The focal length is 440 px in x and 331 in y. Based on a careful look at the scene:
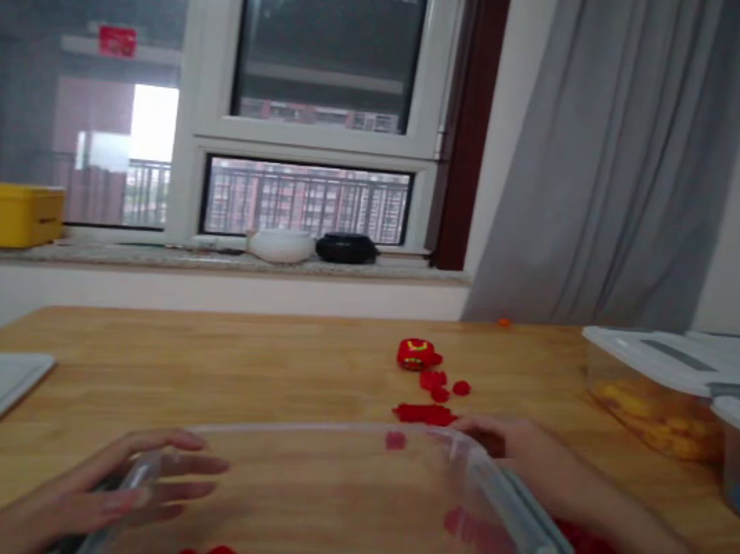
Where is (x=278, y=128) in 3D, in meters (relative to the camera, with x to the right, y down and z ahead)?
(-0.213, -0.459, 0.970)

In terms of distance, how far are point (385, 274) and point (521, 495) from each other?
2.328 feet

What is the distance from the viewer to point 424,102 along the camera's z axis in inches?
39.37

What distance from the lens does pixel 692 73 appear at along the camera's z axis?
0.85 m

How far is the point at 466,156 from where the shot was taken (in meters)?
0.95

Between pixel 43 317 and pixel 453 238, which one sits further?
pixel 453 238

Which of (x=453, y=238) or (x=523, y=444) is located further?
(x=453, y=238)

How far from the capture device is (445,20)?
939 millimetres

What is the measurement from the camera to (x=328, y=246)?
970 millimetres

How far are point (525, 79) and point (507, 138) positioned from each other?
0.16 metres

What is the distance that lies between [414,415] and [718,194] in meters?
0.94

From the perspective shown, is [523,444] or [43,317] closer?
[523,444]

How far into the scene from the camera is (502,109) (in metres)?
0.90

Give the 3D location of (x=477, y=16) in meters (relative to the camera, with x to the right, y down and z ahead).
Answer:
(0.246, -0.794, 0.896)

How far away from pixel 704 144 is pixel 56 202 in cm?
139.0

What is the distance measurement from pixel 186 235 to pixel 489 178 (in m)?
0.70

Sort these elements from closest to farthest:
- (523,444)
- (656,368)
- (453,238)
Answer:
(523,444) → (656,368) → (453,238)

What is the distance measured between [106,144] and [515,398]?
8876mm

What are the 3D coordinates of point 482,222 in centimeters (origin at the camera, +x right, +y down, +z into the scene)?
(25.2, -16.5, 98.0)

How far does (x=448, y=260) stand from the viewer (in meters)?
1.01

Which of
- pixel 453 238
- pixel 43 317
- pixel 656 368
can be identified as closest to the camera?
pixel 656 368

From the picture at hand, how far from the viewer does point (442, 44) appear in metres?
0.96

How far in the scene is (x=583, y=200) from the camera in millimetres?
948
